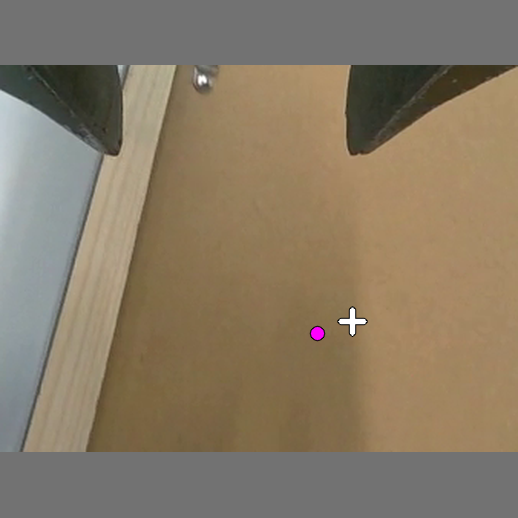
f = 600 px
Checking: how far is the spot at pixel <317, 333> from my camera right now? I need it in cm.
19.9
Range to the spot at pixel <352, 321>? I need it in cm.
20.5
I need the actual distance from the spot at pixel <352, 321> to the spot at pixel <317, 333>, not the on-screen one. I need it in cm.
1.4
